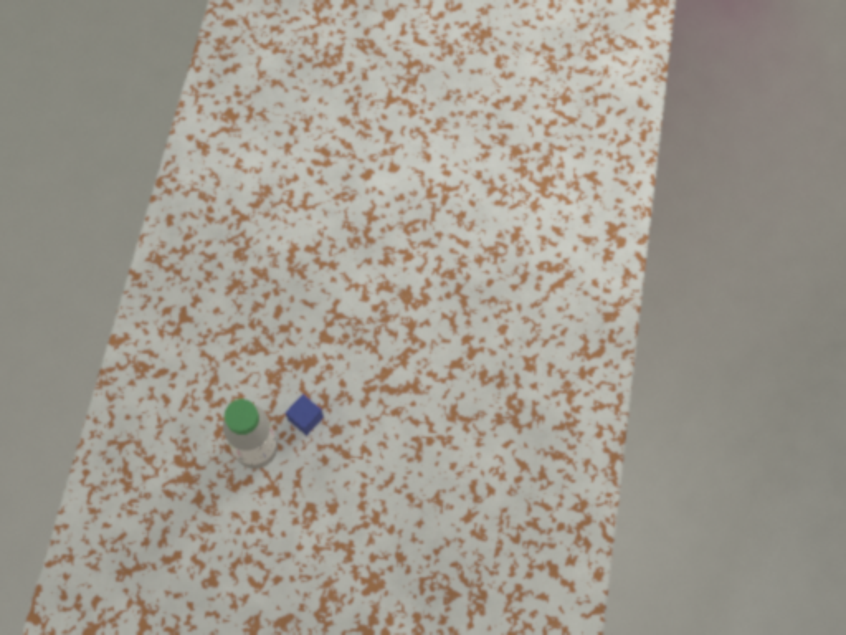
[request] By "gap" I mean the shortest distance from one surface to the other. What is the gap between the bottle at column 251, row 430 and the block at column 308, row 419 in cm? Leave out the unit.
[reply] 1.9
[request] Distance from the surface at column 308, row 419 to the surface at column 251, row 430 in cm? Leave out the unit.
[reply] 8.4
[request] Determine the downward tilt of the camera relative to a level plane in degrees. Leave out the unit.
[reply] 67
